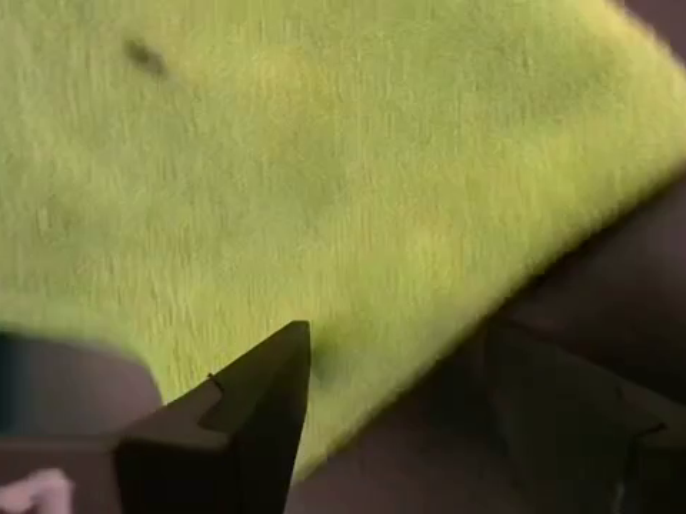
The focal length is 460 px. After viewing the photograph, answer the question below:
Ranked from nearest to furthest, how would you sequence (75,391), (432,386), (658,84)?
(658,84)
(432,386)
(75,391)

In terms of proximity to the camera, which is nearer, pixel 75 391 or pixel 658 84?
pixel 658 84

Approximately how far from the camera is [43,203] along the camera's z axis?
0.152m

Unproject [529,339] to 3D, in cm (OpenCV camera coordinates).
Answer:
(3.7, 1.6, 9.0)

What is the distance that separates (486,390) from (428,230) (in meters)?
0.041

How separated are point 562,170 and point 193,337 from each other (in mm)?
107

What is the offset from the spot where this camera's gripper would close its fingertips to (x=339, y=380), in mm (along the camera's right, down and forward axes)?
(-13, 13, 12)

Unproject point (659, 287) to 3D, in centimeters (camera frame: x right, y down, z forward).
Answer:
(6.8, 0.7, 9.8)

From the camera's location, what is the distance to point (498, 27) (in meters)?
0.103

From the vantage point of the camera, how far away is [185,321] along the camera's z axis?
0.448 feet

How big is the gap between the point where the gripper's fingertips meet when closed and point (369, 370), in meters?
0.014

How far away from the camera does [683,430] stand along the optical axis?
57 millimetres

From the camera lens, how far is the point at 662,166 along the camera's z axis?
9.3cm

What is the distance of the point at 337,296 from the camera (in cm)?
12.1

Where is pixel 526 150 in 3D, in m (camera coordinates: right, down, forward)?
(0.041, -0.024, 0.103)

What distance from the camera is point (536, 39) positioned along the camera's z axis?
0.330 ft

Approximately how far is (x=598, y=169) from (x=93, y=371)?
7.28 inches

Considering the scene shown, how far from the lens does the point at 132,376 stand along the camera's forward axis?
0.171 m

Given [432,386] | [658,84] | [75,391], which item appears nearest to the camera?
[658,84]

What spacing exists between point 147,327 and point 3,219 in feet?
0.219

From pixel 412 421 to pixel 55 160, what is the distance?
5.44 inches

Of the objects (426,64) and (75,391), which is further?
(75,391)

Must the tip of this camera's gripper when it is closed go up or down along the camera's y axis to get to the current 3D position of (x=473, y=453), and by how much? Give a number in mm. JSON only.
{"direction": "down", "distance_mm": 28}

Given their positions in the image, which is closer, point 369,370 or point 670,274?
point 670,274

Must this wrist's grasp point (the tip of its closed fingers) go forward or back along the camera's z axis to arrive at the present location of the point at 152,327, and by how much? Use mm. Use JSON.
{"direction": "forward", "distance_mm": 31}

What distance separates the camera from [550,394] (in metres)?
0.076
